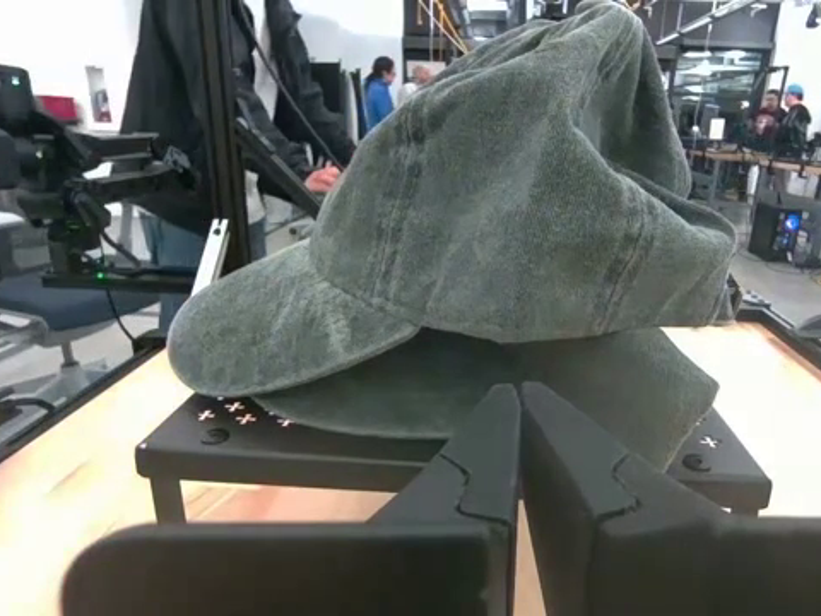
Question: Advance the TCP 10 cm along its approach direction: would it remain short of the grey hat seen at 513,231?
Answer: No.

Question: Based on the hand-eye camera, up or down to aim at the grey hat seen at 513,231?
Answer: Up.

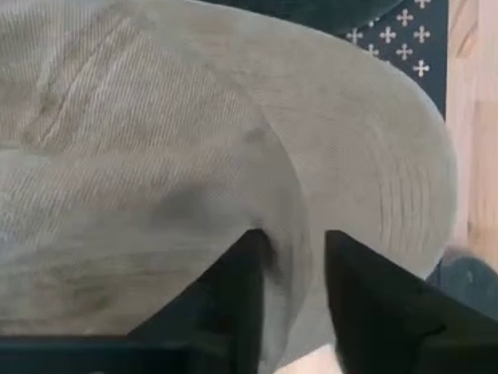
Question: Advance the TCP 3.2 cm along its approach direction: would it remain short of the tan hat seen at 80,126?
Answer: No.

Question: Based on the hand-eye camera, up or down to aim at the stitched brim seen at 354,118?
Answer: Up.

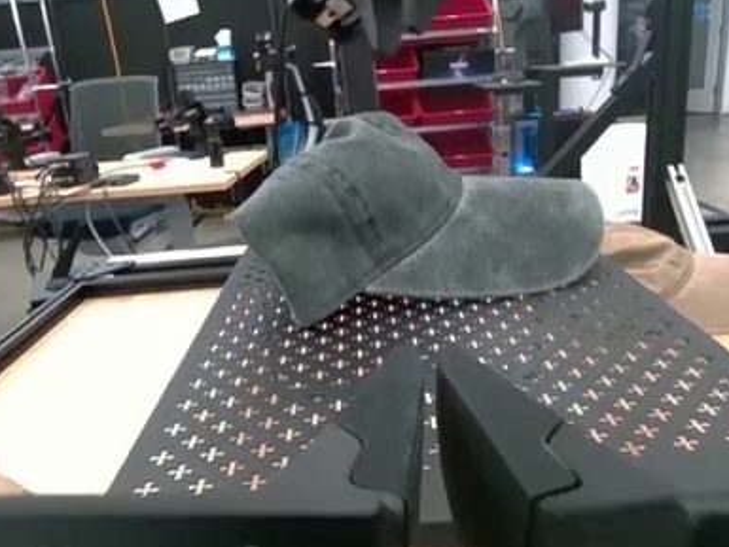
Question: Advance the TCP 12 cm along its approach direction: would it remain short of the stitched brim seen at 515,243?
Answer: Yes.

